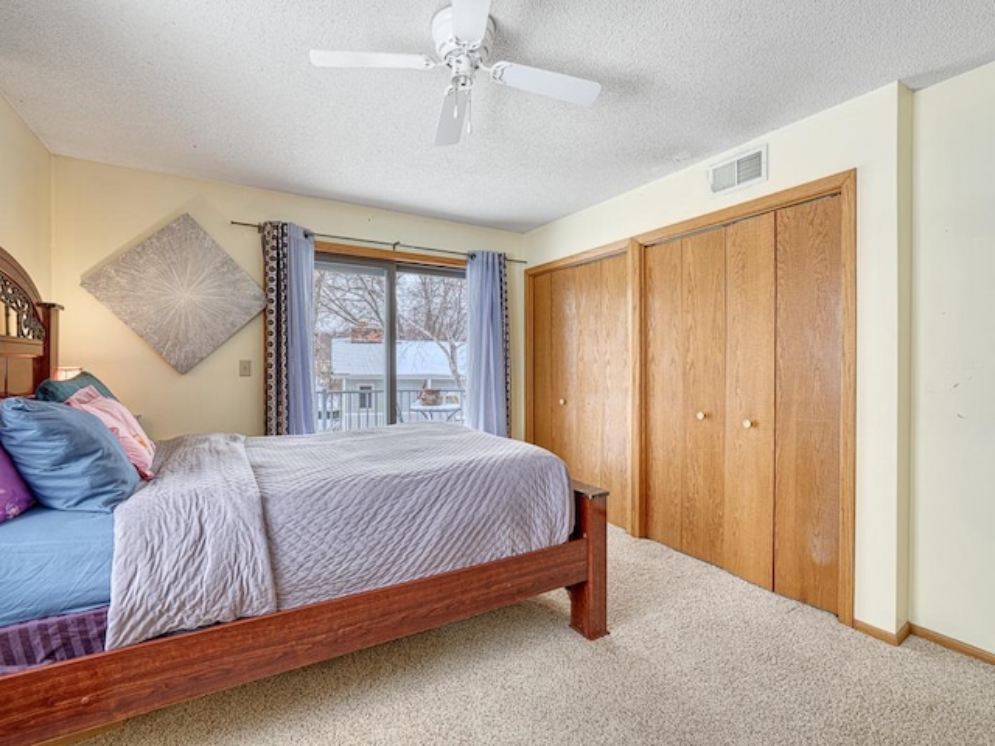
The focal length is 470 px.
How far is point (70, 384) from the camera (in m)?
1.999
